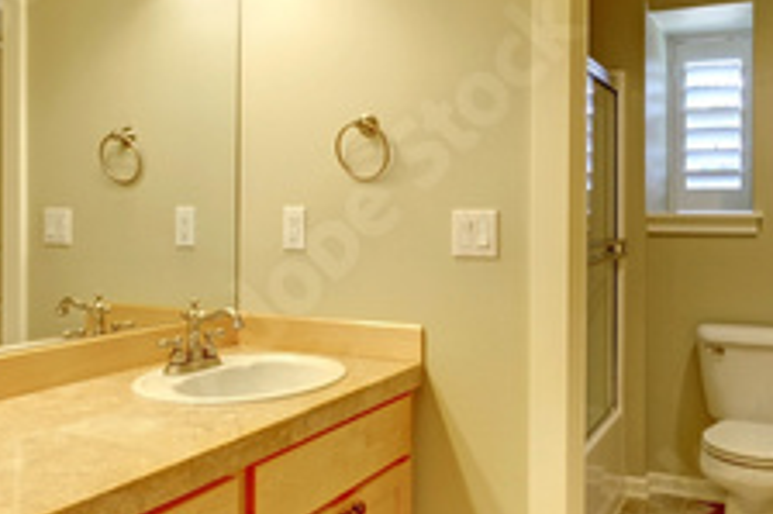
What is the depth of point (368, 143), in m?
1.938
